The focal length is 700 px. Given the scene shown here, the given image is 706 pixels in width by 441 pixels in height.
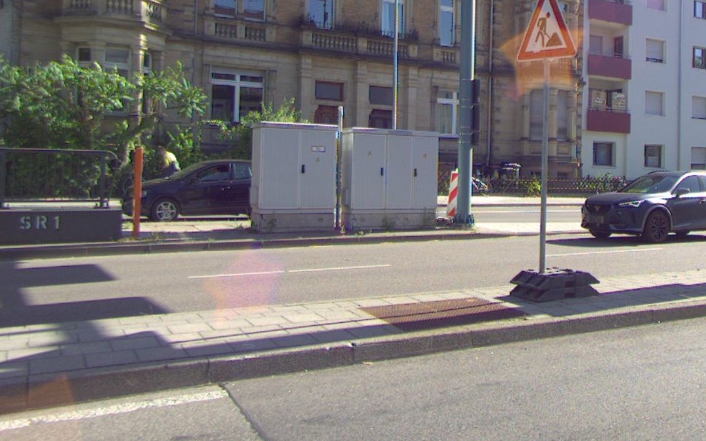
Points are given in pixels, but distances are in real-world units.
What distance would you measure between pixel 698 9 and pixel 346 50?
23.0m

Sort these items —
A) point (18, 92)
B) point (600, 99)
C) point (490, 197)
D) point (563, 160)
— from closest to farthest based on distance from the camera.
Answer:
point (18, 92) → point (490, 197) → point (563, 160) → point (600, 99)

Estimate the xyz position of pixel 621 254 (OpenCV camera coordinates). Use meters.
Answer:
(4.49, 0.55, 11.39)

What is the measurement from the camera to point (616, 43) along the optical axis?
119 ft

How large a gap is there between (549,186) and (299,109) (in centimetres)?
1111

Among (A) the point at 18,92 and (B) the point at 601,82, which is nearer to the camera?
(A) the point at 18,92

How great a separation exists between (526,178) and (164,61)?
50.2 feet

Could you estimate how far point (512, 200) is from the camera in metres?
25.8

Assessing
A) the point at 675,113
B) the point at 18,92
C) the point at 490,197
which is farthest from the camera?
the point at 675,113

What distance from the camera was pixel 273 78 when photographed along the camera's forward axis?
27.6m

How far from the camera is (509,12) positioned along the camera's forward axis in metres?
31.7

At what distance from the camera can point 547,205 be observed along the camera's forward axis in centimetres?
2426

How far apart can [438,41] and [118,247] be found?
21.1 meters

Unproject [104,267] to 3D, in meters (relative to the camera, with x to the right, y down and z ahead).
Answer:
(-3.37, 0.59, 10.17)

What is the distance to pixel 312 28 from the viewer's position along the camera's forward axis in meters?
27.7

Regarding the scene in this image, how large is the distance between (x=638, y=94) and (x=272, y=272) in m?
31.4

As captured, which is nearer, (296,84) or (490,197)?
(490,197)

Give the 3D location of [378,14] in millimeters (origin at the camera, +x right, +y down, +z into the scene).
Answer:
(1104, -8510, 29531)

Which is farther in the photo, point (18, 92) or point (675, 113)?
point (675, 113)

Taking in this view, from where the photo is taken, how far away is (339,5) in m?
28.5

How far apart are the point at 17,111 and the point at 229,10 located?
883cm

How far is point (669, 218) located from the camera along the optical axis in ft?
47.9

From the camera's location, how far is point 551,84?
30714 millimetres
